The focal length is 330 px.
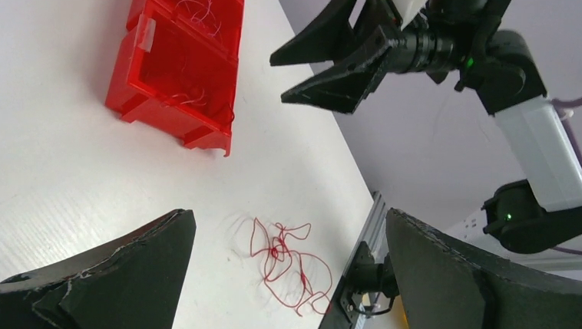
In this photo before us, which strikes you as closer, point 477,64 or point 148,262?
point 148,262

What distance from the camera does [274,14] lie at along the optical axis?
737 millimetres

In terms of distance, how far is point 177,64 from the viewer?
46.2cm

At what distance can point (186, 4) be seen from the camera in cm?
48.8

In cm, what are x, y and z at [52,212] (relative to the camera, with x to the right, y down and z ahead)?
(-22.9, 4.7, 31.7)

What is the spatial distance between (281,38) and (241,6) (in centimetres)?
22.9

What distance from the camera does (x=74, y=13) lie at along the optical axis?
0.381 metres

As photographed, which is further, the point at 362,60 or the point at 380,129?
the point at 380,129

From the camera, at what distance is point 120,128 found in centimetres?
39.1

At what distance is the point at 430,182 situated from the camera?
0.879 metres

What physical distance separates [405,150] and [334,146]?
20.2cm

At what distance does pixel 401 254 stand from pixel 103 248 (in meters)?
0.103

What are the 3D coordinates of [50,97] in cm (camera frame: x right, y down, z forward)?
(-24.6, -6.9, 34.0)

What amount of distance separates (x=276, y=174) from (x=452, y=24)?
36.3 centimetres

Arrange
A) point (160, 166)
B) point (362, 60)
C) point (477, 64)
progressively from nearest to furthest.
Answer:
point (362, 60), point (477, 64), point (160, 166)

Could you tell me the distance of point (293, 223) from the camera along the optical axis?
0.607m

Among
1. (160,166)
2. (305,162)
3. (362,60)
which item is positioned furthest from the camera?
(305,162)

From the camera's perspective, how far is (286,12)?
32.16 inches

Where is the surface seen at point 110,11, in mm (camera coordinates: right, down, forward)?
(-225, -190, 419)

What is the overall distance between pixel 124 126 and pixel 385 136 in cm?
65.3

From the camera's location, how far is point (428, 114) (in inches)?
31.50

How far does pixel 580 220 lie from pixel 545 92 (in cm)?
18.3
